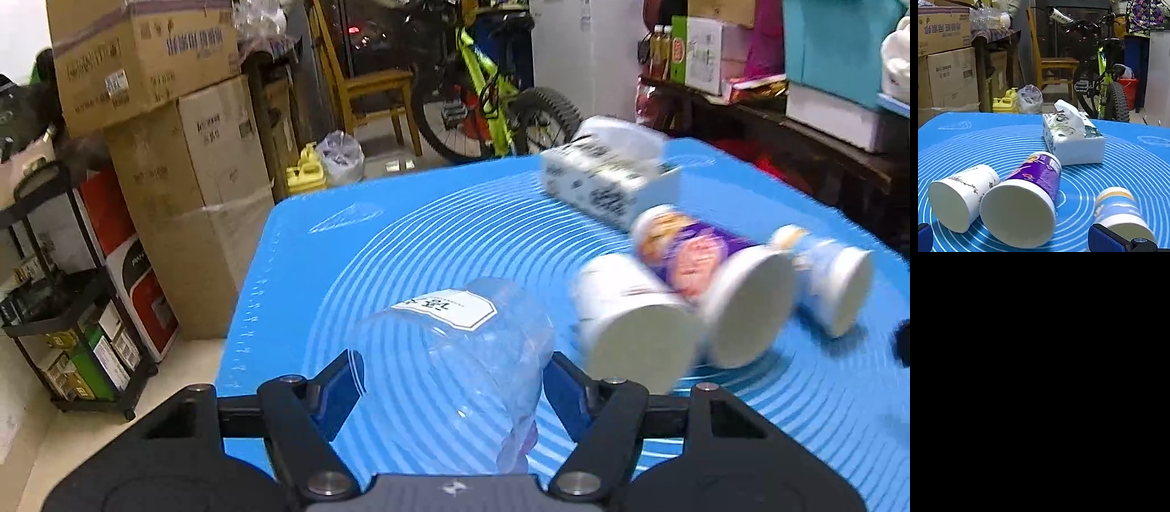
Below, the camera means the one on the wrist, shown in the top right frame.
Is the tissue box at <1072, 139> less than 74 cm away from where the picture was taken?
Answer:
Yes
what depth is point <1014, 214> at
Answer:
22.5 cm
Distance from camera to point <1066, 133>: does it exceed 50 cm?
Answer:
No
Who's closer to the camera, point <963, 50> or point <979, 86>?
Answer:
Point <963, 50>
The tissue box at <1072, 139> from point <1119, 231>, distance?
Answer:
20.8 cm
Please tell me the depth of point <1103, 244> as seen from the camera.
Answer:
11.0 cm
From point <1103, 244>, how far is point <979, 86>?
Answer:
138.7 cm
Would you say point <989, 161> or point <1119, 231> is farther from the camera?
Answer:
Point <989, 161>
